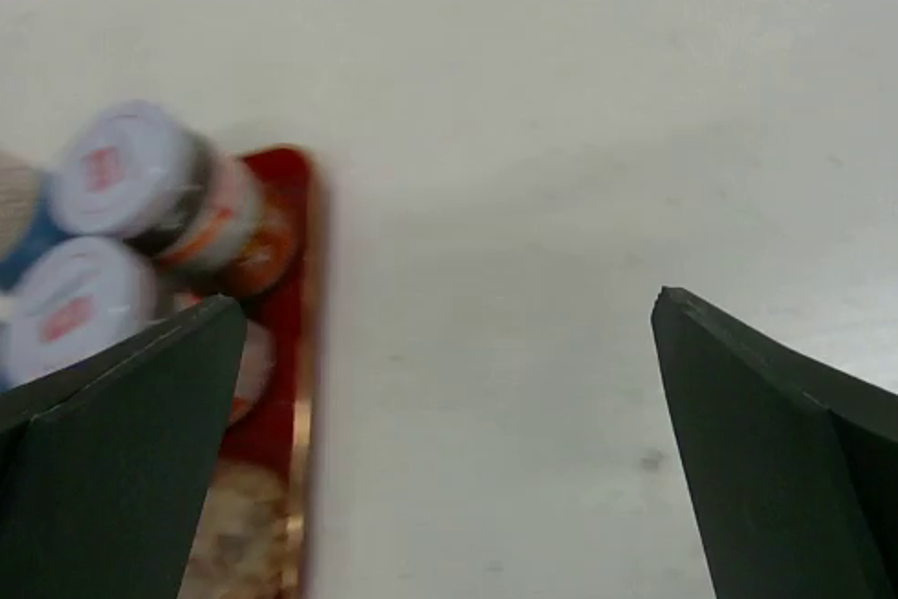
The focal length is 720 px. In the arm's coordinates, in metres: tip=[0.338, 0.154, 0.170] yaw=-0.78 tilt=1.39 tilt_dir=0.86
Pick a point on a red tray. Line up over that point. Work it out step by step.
Red tray: pixel (273, 436)
Where the gripper would land: (615, 444)
Gap right in the image: about -0.151 m
Gap up in the image: about 0.015 m
Image right, in the arm's axes = (cos(yaw), sin(yaw)) = (cos(-0.78), sin(-0.78)) = (0.711, -0.703)
Image up, in the arm's axes = (-sin(yaw), cos(yaw)) = (0.703, 0.711)
Move = gap right * image right + gap up * image up = -0.151 * (0.711, -0.703) + 0.015 * (0.703, 0.711) = (-0.097, 0.117) m
New position = tip + move = (0.338, 0.154) + (-0.097, 0.117) = (0.241, 0.271) m
Length of the move = sqrt((-0.097)^2 + 0.117^2) = 0.152 m
Lined up before the move (within 0.02 m)? 0.152 >= 0.02, so no
